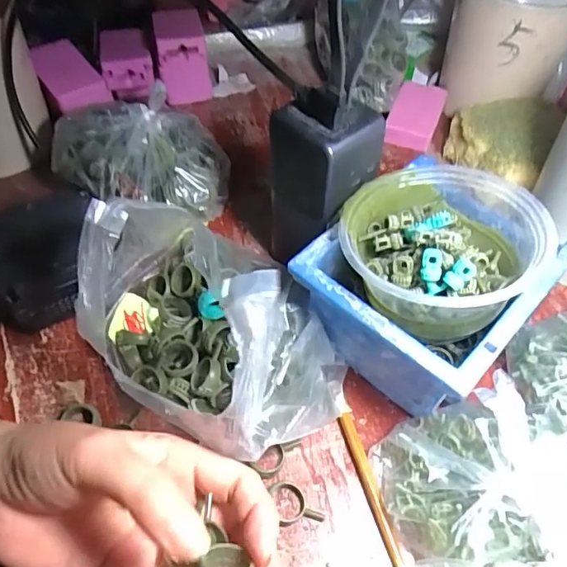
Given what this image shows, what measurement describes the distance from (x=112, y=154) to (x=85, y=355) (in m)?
0.16

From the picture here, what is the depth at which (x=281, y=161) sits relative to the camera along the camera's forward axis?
1.033 feet

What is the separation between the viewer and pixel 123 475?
191 millimetres

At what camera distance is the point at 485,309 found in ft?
0.89

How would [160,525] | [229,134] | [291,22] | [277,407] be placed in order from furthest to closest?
1. [291,22]
2. [229,134]
3. [277,407]
4. [160,525]

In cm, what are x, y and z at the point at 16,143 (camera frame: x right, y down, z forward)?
(-22.4, -11.7, 42.8)

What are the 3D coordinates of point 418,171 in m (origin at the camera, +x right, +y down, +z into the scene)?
(0.086, -0.071, 0.317)

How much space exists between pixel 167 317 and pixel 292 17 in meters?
0.42

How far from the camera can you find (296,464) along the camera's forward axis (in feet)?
0.97

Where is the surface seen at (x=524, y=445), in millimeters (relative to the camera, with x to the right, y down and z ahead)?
(130, 87, 259)

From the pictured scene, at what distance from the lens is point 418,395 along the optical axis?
0.29 metres

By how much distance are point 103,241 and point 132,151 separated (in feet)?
0.53

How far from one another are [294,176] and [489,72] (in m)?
0.27

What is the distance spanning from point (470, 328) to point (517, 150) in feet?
0.70

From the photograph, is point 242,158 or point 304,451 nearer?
point 304,451

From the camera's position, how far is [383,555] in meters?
0.26

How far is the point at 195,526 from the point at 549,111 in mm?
444

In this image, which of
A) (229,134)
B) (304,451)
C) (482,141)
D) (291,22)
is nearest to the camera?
(304,451)

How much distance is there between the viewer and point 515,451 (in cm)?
25.8

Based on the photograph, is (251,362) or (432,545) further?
(432,545)

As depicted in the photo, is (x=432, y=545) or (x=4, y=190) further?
(x=4, y=190)

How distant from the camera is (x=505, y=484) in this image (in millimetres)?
240

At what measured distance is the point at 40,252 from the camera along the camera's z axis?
332 mm
